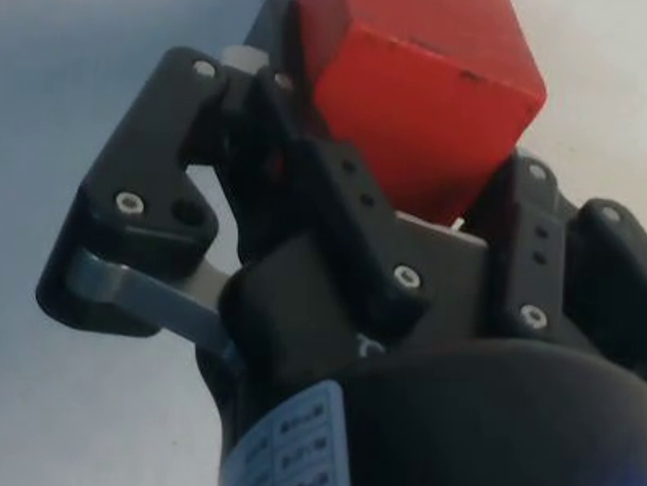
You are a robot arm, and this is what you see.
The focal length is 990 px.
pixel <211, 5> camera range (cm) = 27.6
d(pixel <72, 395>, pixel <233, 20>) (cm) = 17.4
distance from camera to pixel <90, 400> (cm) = 38.3
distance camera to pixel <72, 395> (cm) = 38.0
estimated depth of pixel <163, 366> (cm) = 37.2
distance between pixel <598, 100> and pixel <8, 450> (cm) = 26.4
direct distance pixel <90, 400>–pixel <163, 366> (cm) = 3.6
